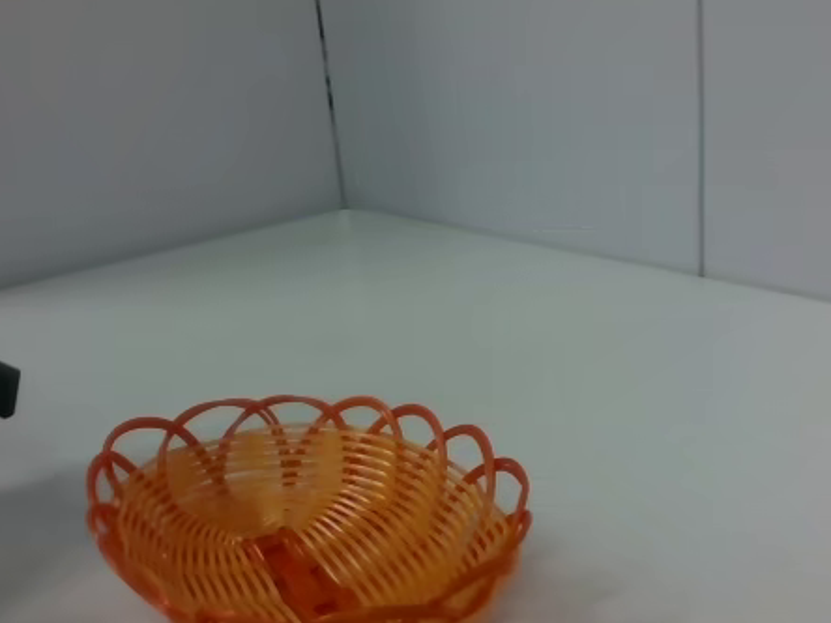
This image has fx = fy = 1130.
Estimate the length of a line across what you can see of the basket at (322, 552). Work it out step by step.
True size ≈ 12.5 cm
Edge pixels: (102, 550), (517, 550)
Apparent size = 517 - 102 = 415 px
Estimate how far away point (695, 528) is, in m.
0.384
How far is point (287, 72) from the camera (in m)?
0.927
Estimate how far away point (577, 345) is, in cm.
57.2
